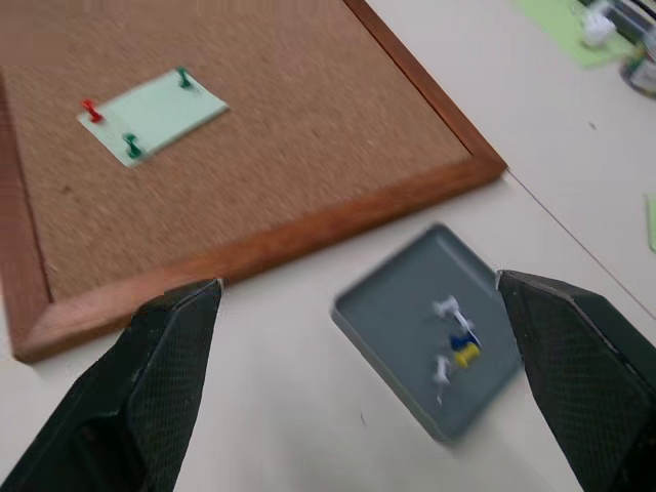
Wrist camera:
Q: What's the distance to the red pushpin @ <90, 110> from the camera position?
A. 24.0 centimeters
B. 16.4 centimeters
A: A.
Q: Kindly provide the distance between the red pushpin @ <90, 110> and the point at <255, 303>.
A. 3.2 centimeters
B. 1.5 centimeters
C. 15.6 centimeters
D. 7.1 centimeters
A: C.
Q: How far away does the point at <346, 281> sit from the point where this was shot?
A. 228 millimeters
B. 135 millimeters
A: A.
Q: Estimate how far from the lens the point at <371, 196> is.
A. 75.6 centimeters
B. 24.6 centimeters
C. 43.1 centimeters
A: B.
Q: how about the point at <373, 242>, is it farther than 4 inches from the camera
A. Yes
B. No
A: A.
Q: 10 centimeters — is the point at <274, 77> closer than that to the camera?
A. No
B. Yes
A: A.
